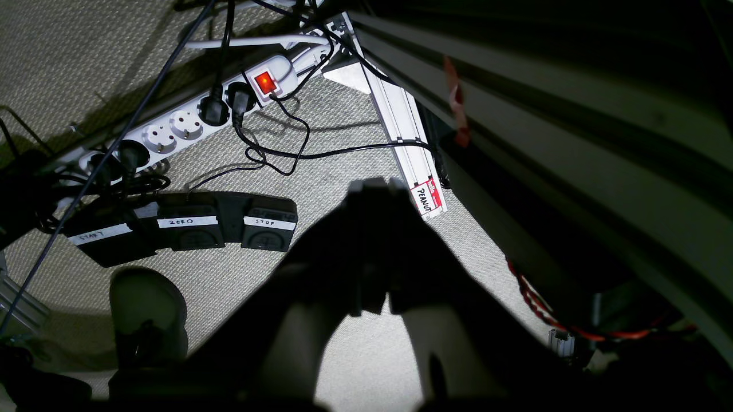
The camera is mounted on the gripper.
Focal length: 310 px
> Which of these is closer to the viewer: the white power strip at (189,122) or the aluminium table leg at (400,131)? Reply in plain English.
It's the white power strip.
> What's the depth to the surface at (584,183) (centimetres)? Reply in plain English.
Depth: 10.0 cm.
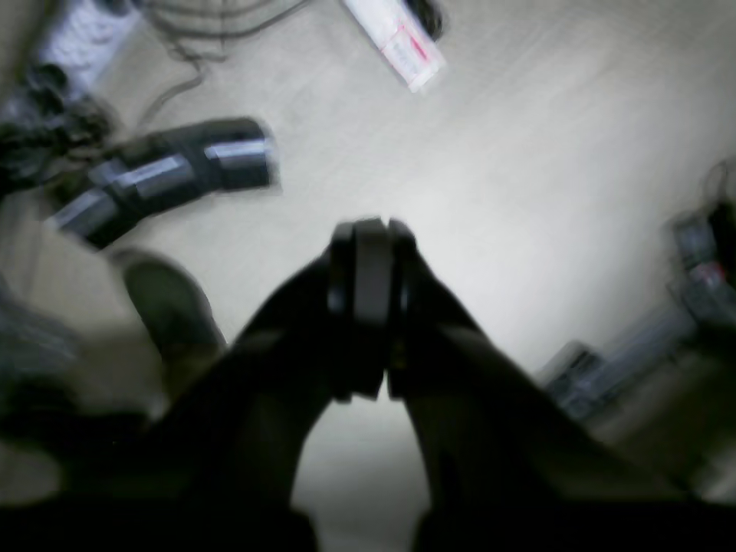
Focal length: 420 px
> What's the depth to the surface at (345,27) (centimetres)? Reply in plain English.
Depth: 58.4 cm.
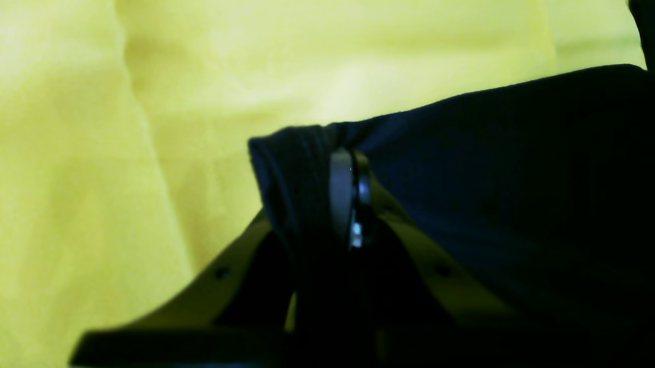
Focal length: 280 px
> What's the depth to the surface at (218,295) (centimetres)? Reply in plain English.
Depth: 6.1 cm.
